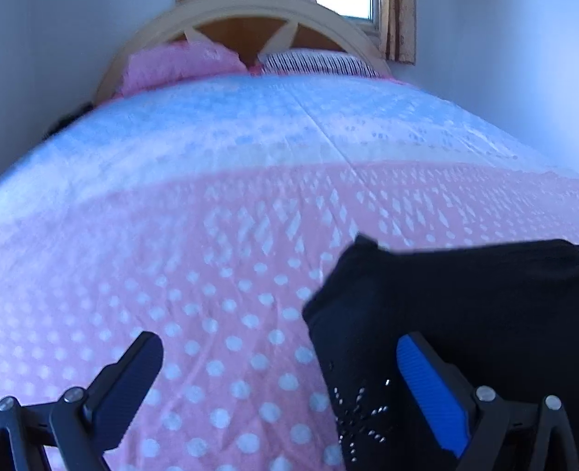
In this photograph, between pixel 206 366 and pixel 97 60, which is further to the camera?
pixel 97 60

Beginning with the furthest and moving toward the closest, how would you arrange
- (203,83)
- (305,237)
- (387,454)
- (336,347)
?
(203,83) → (305,237) → (336,347) → (387,454)

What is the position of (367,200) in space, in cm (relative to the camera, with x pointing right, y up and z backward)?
(7.7, 3.5, -27.3)

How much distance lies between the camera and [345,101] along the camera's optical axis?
672 mm

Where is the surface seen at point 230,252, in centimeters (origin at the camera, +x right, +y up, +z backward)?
(-4.5, -1.3, -21.4)

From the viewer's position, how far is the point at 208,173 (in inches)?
12.55

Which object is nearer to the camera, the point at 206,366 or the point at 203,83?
the point at 206,366

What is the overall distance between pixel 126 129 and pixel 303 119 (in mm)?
402

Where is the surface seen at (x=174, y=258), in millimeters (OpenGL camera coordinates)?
(-90, -17, -208)

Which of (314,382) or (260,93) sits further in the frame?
(260,93)

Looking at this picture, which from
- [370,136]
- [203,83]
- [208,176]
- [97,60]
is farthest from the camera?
[97,60]

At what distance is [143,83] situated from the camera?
1042 mm

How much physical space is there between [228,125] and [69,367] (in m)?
0.438

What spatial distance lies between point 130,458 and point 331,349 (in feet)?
0.388

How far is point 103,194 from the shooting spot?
0.968 feet

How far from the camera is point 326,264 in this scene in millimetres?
204

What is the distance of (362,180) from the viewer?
310 mm

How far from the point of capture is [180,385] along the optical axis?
12.8 cm

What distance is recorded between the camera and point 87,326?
0.152 metres

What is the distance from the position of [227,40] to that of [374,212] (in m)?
1.649

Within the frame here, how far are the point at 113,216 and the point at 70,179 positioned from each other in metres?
0.198

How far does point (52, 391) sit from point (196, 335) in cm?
10.9

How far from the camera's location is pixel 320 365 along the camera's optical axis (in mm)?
128
